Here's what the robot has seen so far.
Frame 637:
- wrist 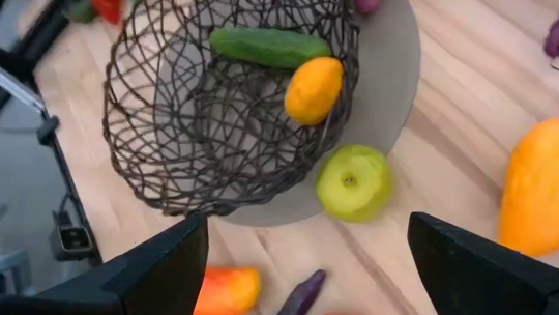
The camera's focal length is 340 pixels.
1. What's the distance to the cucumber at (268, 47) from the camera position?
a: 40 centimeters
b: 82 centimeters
a: 40 centimeters
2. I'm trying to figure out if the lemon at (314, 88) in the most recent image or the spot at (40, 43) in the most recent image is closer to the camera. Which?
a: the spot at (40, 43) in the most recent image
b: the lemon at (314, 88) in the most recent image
b: the lemon at (314, 88) in the most recent image
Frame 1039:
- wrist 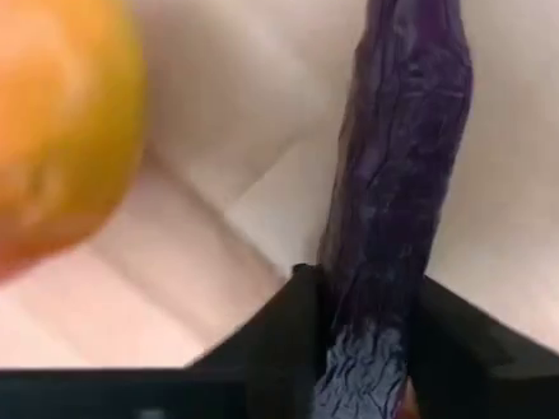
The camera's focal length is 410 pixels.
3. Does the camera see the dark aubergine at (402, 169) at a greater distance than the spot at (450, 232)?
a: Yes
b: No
b: No
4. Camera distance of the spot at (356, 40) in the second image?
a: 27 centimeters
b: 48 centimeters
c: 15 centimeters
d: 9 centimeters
d: 9 centimeters
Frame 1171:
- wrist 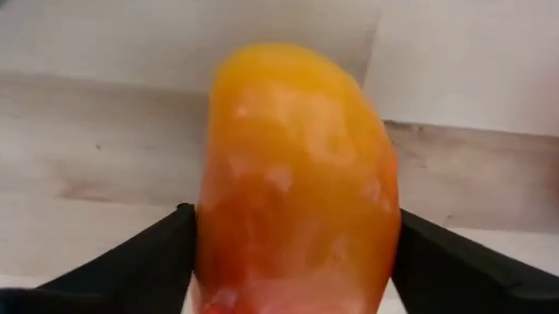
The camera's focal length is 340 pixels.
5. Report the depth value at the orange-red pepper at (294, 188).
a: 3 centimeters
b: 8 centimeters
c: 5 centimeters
b: 8 centimeters
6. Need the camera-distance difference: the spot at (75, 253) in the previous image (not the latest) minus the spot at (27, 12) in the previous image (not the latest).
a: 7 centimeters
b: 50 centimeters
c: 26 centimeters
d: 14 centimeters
a: 7 centimeters
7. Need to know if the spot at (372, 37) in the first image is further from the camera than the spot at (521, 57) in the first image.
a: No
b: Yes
b: Yes
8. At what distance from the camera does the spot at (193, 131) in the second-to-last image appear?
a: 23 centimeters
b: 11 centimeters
b: 11 centimeters
